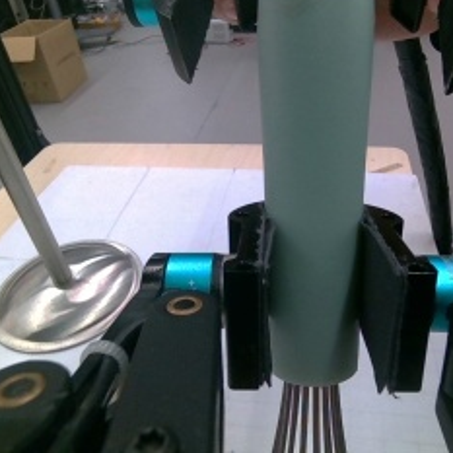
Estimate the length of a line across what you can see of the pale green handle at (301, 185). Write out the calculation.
Real span ~ 2.0 cm
Endpoints: (265, 185), (362, 185)
Apparent span = 362 - 265 = 97 px
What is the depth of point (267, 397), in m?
0.332
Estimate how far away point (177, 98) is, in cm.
225.8
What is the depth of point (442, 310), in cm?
7.4
